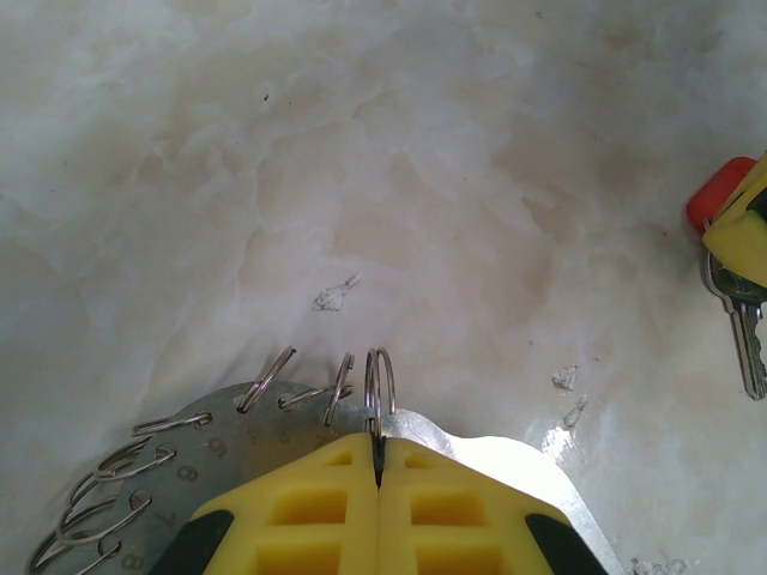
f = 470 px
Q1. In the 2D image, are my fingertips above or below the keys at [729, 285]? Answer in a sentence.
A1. The fingertips appear below the keys at [729, 285] in the 2D image.

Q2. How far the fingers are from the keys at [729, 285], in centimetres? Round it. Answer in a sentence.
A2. The gap between the jaw tips and the keys at [729, 285] is about 14 cm.

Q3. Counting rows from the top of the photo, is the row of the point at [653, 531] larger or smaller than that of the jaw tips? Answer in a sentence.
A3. The row number is larger for the point at [653, 531].

